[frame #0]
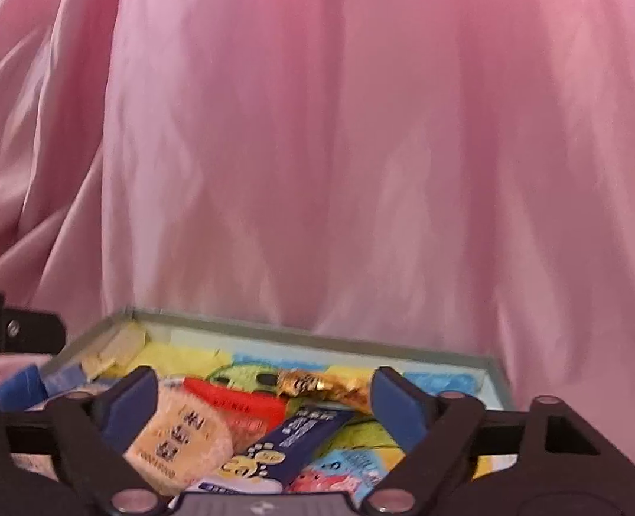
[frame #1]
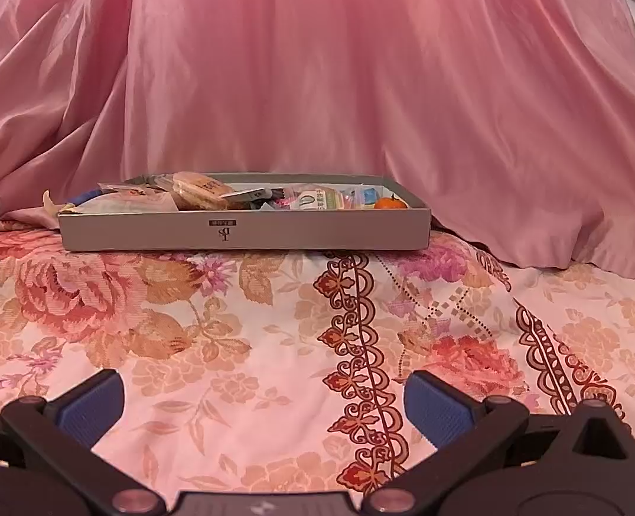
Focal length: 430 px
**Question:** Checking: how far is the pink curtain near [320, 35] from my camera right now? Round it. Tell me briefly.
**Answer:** 0.56 m or so.

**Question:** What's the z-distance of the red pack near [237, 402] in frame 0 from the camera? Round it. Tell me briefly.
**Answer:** 0.29 m.

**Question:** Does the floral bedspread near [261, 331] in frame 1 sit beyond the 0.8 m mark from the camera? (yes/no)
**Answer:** no

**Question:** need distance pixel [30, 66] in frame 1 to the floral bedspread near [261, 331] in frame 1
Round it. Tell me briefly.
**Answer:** 0.56 m

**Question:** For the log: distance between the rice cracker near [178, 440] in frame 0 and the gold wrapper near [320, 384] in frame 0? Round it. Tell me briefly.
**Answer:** Straight line: 0.14 m.

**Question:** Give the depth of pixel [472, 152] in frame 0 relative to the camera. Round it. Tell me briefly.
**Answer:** Depth: 0.35 m.

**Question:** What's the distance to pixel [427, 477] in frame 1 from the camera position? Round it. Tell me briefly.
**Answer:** Roughly 0.06 m.

